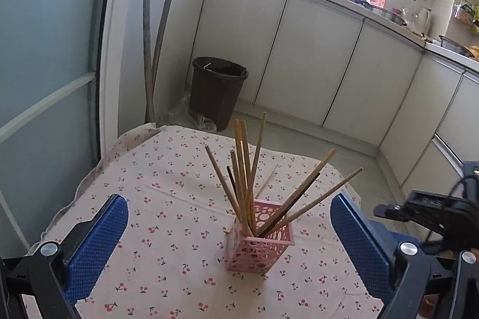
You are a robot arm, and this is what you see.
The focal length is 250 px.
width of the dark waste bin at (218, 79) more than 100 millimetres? yes
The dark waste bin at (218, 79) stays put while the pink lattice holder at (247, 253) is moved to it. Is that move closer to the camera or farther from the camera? farther
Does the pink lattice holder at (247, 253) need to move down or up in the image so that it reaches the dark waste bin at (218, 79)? up
